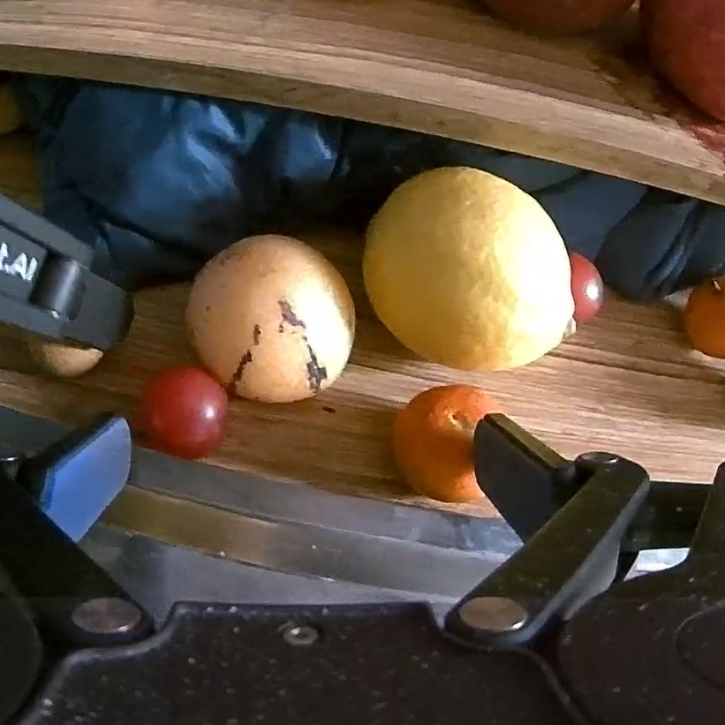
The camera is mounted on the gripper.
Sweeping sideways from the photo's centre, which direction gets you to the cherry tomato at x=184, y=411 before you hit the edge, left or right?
left
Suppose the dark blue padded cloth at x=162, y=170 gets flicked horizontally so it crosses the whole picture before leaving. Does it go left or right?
right
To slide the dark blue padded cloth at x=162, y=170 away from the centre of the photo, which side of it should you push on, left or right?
right
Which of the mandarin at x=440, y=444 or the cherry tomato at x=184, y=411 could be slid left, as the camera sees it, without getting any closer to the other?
the cherry tomato
